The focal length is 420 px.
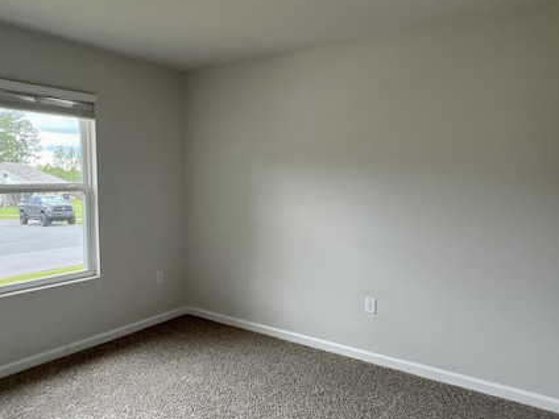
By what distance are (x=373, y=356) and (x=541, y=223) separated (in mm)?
1462

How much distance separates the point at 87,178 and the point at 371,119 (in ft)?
7.47

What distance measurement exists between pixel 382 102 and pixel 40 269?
111 inches

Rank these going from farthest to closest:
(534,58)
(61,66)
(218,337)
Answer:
(218,337)
(61,66)
(534,58)

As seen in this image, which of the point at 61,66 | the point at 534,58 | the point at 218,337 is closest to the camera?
the point at 534,58

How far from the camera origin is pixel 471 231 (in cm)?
284

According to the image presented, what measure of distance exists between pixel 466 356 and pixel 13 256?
3.19 meters

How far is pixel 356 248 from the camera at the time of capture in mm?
3277

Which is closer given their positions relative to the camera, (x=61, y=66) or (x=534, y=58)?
(x=534, y=58)

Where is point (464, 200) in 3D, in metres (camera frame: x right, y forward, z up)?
(1.20, 2.85, 0.06)

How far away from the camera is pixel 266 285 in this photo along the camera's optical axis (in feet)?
12.4

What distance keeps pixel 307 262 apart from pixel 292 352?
72 cm

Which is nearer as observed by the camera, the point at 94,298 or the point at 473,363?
the point at 473,363

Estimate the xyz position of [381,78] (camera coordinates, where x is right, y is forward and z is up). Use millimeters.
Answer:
(723, 3079, 938)

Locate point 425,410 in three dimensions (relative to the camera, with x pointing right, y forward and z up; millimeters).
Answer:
(859, 2604, -1194)

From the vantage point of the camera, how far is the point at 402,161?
9.98ft

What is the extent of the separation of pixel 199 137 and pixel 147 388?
228 cm

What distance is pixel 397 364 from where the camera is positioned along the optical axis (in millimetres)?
3154

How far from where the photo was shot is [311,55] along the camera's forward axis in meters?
3.35

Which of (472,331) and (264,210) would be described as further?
(264,210)

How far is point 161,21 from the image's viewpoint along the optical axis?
2.71 m

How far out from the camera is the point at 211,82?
3.92m

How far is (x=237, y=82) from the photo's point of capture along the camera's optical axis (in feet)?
12.3
